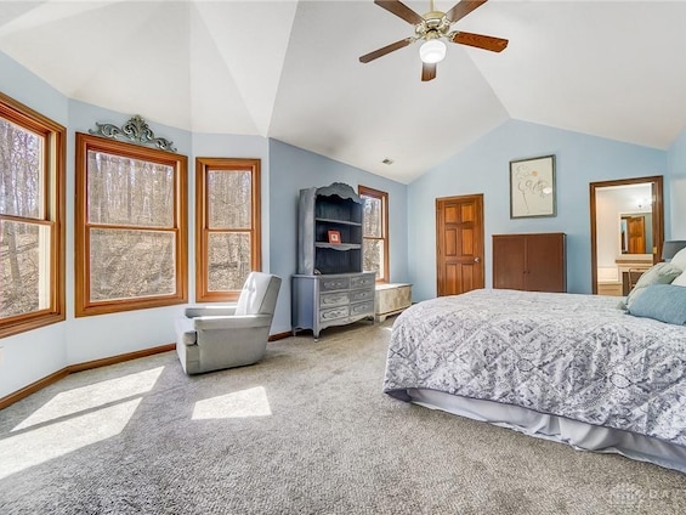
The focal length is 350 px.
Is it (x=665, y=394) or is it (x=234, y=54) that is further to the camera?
(x=234, y=54)

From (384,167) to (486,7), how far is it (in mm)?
3115

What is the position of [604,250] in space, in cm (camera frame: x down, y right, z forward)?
(-13, 520, 673)

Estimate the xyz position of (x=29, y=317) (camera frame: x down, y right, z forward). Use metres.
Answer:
(0.50, -2.60, 2.96)

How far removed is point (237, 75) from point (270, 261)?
211 cm

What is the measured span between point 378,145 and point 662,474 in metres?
4.74

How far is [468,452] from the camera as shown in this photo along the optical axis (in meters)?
1.88

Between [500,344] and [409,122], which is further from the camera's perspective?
[409,122]

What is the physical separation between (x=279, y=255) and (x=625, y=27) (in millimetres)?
4020

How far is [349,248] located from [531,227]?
3.10 meters

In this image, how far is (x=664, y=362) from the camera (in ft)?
5.38

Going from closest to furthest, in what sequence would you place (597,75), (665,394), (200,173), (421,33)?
(665,394) → (421,33) → (597,75) → (200,173)

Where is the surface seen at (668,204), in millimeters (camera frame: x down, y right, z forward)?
(-707, 4355, 4495)

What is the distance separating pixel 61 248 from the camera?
130 inches

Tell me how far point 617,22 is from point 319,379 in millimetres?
3803

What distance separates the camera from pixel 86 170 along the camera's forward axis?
357 centimetres

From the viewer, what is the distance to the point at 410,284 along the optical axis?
633 cm

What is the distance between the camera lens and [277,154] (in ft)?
14.8

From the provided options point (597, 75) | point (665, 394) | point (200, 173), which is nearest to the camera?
point (665, 394)

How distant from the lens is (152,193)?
159 inches

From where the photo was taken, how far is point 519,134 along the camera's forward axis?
223 inches

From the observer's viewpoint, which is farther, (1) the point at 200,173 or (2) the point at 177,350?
(1) the point at 200,173

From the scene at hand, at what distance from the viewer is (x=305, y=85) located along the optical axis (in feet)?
12.4
